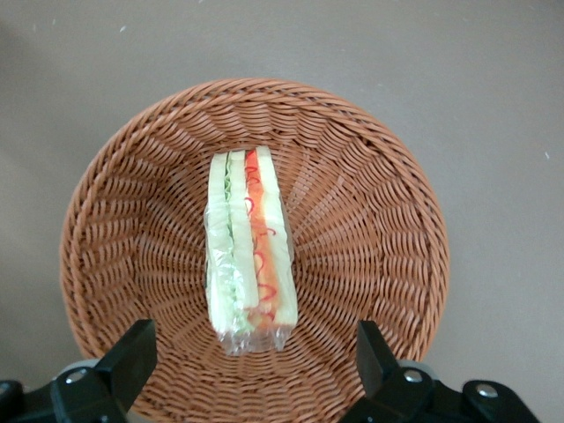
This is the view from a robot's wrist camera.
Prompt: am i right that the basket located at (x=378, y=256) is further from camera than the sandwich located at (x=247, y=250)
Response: Yes.

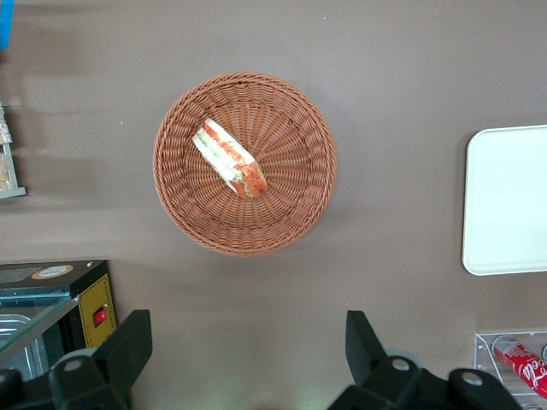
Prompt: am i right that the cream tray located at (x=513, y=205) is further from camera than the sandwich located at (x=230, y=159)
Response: Yes.

